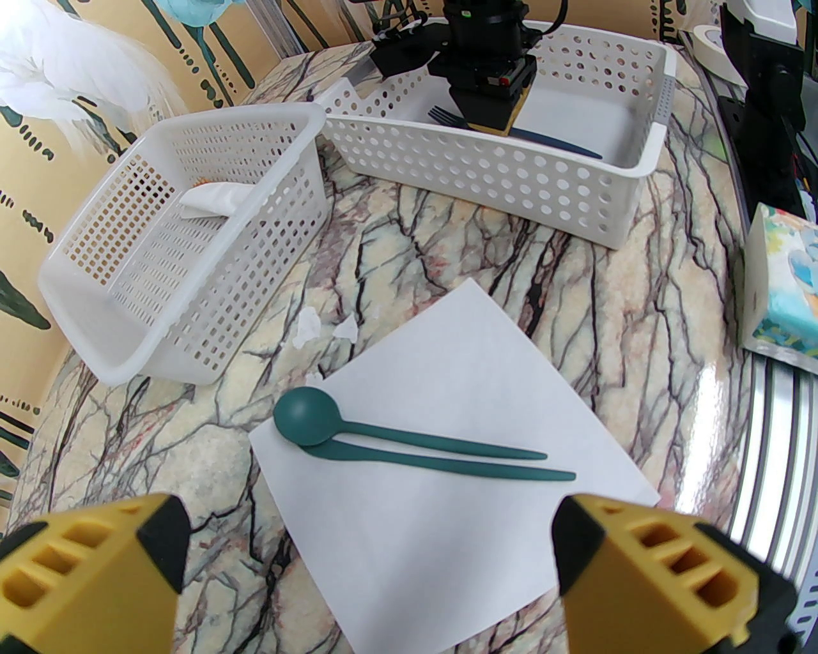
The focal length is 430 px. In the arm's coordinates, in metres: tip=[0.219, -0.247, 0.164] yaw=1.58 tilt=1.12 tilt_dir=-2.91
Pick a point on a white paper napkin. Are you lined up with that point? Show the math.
White paper napkin: pixel (418, 559)
Spot straight below the gripper: (465, 536)
Gap right in the image ≈ -0.028 m
Gap up in the image ≈ -0.011 m
Image right, in the arm's axes = (cos(yaw), sin(yaw)) = (cos(1.58), sin(1.58)) = (-0.009, 1.000)
Image up, in the arm's axes = (-sin(yaw), cos(yaw)) = (-1.000, -0.009)
Move = gap right × image right + gap up × image up = -0.028 × (-0.009, 1.000) + (-0.011) × (-1.000, -0.009) = (0.011, -0.028) m
New position = tip + move = (0.219, -0.247) + (0.011, -0.028) = (0.230, -0.275) m
Distance to move = √(0.011² + (-0.028)²) = 0.030 m
Lined up (within 0.02 m)? 0.030 ≥ 0.02, so no
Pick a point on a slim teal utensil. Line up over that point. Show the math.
Slim teal utensil: pixel (333, 450)
Spot straight below the gripper: (465, 536)
Gap right in the image ≈ -0.079 m
Gap up in the image ≈ 0.065 m
Image right, in the arm's axes = (cos(yaw), sin(yaw)) = (cos(1.58), sin(1.58)) = (-0.009, 1.000)
Image up, in the arm's axes = (-sin(yaw), cos(yaw)) = (-1.000, -0.009)
Move = gap right × image right + gap up × image up = -0.079 × (-0.009, 1.000) + 0.065 × (-1.000, -0.009) = (-0.064, -0.080) m
New position = tip + move = (0.219, -0.247) + (-0.064, -0.080) = (0.155, -0.327) m
Distance to move = √((-0.064)² + (-0.080)²) = 0.102 m
Lined up before moving (within 0.02 m)? 0.102 ≥ 0.02, so no
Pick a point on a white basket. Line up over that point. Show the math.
White basket: pixel (149, 291)
Spot straight below the gripper: (465, 536)
Gap right in the image ≈ -0.315 m
Gap up in the image ≈ 0.261 m
Image right, in the arm's axes = (cos(yaw), sin(yaw)) = (cos(1.58), sin(1.58)) = (-0.009, 1.000)
Image up, in the arm's axes = (-sin(yaw), cos(yaw)) = (-1.000, -0.009)
Move = gap right × image right + gap up × image up = -0.315 × (-0.009, 1.000) + 0.261 × (-1.000, -0.009) = (-0.258, -0.317) m
New position = tip + move = (0.219, -0.247) + (-0.258, -0.317) = (-0.039, -0.564) m
Distance to move = √((-0.258)² + (-0.317)²) = 0.409 m
Lined up before moving (within 0.02 m)? 0.409 ≥ 0.02, so no
